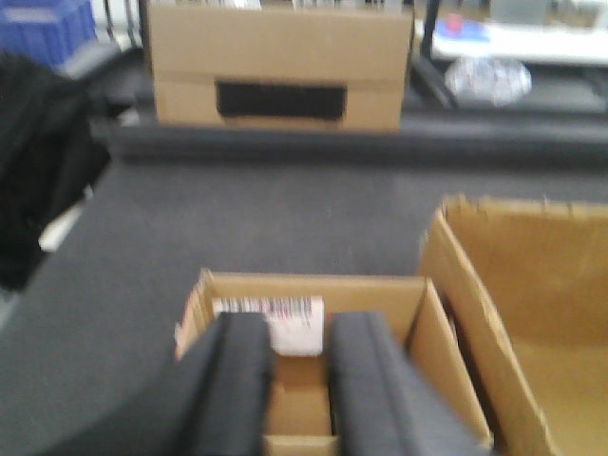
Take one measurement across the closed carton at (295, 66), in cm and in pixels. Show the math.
Physical span: about 47.3 cm
Endpoints: (151, 61), (405, 71)
Span in the image = sqrt((405 - 151)^2 + (71 - 61)^2) = 254 px
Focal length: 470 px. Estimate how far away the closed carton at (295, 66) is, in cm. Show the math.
Distance from the camera = focal length * physical span / span in the image = 470 * 47.3 / 254 = 87.5 cm
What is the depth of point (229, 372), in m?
0.083
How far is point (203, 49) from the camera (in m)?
0.846
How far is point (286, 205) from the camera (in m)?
0.805
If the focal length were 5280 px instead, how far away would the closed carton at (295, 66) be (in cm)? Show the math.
Distance from the camera = focal length * physical span / span in the image = 5280 * 47.3 / 254 = 983.2 cm
